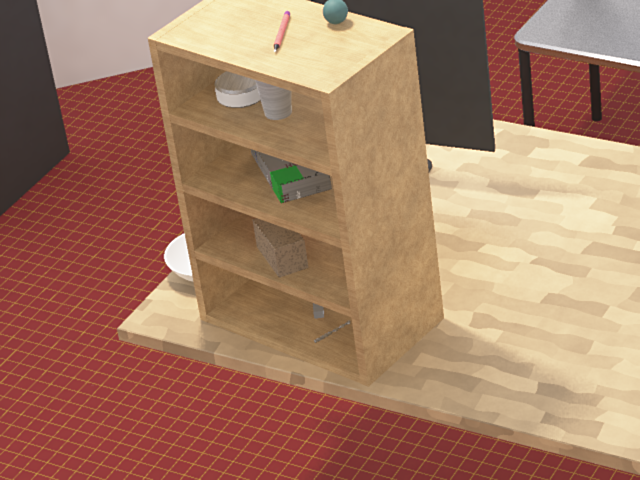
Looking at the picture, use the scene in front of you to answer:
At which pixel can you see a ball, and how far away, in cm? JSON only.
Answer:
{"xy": [335, 11], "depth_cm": 352.8}

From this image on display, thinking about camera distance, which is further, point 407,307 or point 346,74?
point 407,307

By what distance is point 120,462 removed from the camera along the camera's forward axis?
4817 mm

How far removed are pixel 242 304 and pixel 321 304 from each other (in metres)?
0.291

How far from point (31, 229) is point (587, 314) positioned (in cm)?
223.0

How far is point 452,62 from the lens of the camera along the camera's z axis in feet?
13.152

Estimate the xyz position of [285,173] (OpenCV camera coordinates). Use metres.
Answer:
(-0.059, -0.115, 3.667)

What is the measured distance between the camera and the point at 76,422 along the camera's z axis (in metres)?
4.955

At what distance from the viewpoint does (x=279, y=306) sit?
3.907 meters

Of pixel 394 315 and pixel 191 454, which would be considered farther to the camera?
pixel 191 454

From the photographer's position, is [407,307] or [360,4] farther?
[360,4]

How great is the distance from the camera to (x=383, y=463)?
4.707 m

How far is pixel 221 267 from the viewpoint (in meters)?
3.805

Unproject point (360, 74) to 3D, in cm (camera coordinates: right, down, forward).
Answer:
(6.5, -26.6, 342.7)

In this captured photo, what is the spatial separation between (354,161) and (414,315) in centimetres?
40.1

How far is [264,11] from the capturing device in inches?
142.67

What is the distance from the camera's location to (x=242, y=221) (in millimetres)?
3890

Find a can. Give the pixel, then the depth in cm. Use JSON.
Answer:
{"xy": [236, 90], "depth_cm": 363.5}

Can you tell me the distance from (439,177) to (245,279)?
0.494 metres
